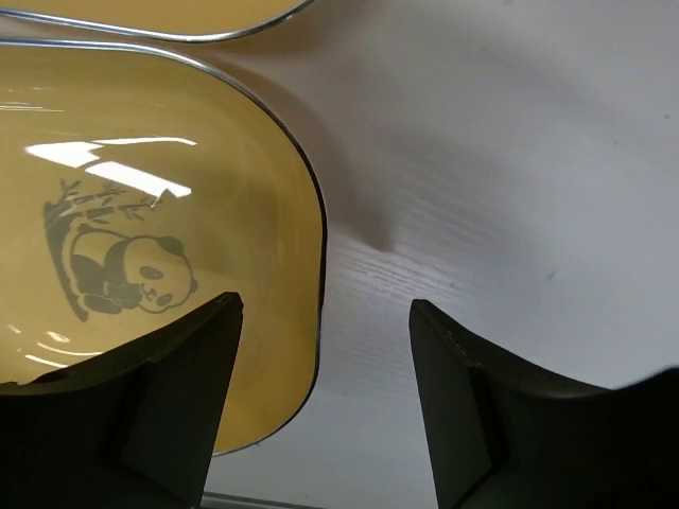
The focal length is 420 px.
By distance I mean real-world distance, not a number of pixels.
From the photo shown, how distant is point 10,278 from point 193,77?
101 mm

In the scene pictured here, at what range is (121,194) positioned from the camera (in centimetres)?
14.1

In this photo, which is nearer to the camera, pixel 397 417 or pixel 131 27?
pixel 131 27

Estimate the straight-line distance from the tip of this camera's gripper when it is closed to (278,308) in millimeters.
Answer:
29

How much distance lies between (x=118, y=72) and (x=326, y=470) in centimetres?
21.0

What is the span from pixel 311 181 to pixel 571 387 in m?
0.10

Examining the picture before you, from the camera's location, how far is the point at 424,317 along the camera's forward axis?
0.400 ft

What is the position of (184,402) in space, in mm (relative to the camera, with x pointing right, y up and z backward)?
(-37, -35, -100)

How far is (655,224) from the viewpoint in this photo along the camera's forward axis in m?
0.18

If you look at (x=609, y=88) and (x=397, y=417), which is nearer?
(x=609, y=88)

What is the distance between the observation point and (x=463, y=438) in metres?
0.09

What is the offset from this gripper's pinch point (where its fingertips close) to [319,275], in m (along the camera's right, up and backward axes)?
(-0.002, 0.010, -0.018)

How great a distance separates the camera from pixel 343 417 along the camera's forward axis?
0.685 ft

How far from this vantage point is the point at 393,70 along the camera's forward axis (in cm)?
13.4

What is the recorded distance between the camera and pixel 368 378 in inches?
7.78

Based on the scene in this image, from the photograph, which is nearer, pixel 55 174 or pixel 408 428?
pixel 55 174

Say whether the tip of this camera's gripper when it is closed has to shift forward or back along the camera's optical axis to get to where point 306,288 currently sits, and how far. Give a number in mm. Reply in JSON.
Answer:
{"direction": "forward", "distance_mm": 20}

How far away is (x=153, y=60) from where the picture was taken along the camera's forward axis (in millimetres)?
125

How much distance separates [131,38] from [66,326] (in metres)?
0.11

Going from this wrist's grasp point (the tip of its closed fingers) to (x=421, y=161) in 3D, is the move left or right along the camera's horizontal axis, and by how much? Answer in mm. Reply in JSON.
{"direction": "right", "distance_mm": 36}

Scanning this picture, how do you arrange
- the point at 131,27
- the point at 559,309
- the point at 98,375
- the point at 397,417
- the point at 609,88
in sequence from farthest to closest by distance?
the point at 397,417
the point at 559,309
the point at 609,88
the point at 131,27
the point at 98,375

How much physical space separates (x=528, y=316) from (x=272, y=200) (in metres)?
0.13

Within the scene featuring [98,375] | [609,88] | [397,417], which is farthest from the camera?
[397,417]

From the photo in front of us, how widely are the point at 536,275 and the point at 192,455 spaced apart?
151 millimetres

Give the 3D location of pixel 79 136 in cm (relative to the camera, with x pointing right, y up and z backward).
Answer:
(-8.3, 3.9, -13.2)

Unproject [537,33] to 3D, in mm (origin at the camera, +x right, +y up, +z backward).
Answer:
(64, 73, -134)

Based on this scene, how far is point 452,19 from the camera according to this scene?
129mm
